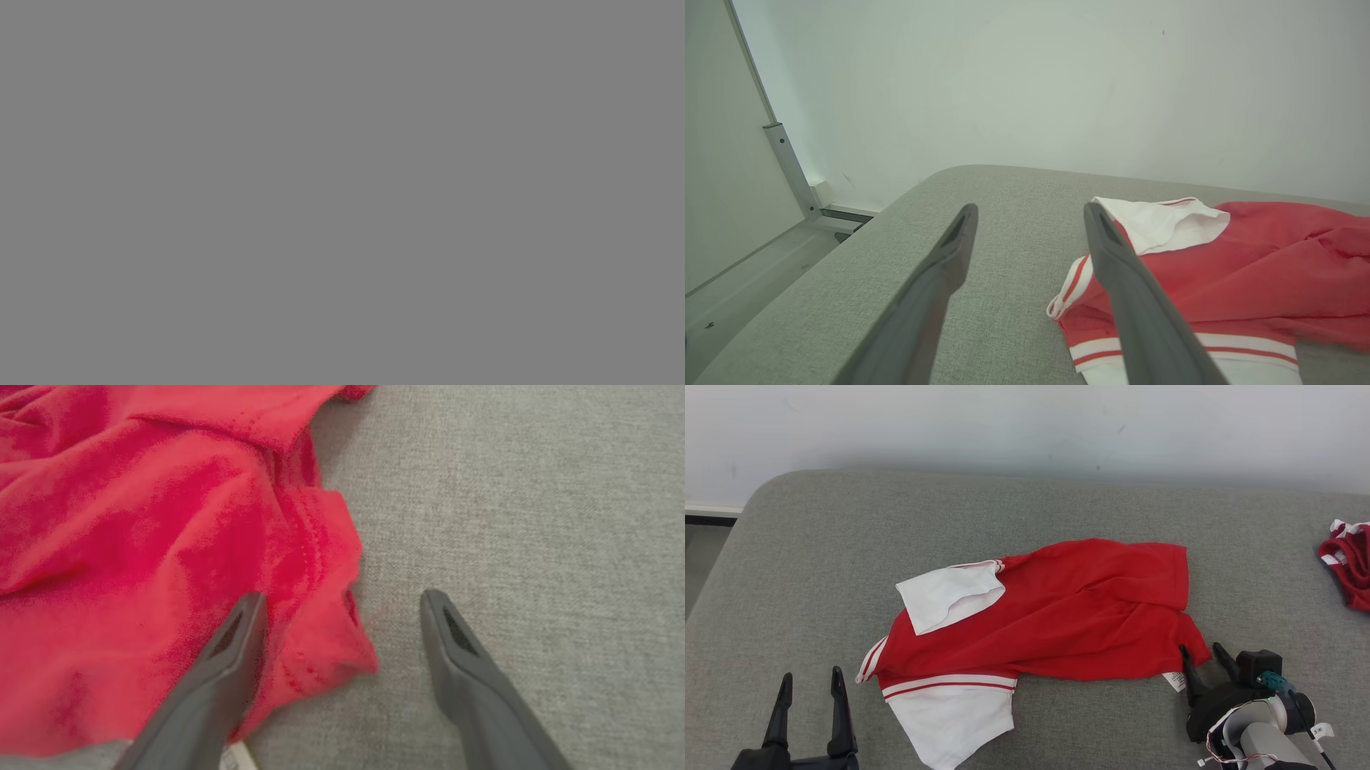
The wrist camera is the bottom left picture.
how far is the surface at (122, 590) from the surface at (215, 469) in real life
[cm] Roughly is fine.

5 centimetres

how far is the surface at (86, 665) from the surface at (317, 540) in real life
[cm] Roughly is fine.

7 centimetres

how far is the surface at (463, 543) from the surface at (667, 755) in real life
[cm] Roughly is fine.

8 centimetres

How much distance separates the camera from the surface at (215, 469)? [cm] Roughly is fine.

Somewhere near 12 centimetres.

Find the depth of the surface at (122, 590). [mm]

126 millimetres, roughly.

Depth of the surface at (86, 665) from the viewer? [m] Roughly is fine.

Estimated at 0.11 metres.

